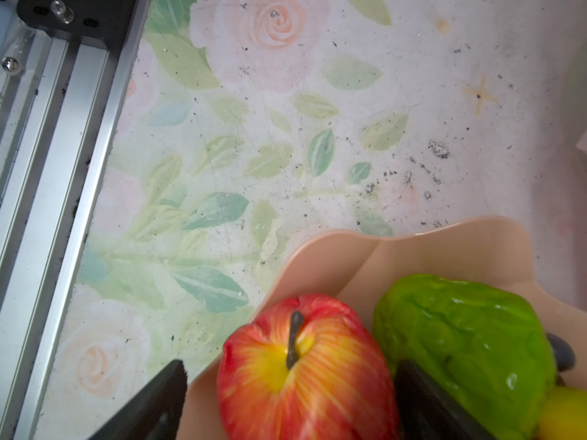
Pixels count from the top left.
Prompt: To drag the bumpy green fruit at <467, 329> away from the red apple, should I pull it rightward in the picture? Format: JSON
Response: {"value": "yes"}

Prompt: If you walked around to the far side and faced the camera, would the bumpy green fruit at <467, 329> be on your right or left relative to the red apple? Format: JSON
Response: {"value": "left"}

